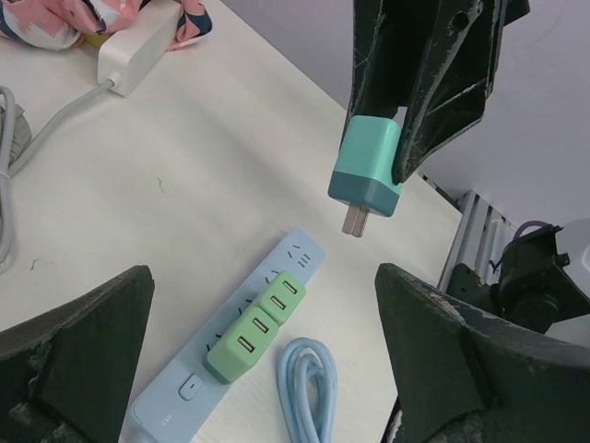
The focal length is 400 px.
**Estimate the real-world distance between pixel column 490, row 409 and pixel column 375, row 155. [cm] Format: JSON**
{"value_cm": 14.3}

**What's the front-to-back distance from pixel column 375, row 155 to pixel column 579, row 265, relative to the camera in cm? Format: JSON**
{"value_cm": 16.0}

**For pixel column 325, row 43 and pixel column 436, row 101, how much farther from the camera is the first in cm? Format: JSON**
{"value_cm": 47.6}

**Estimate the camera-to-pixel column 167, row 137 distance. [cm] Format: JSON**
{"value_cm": 42.3}

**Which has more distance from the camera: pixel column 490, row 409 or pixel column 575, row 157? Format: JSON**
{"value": "pixel column 575, row 157"}

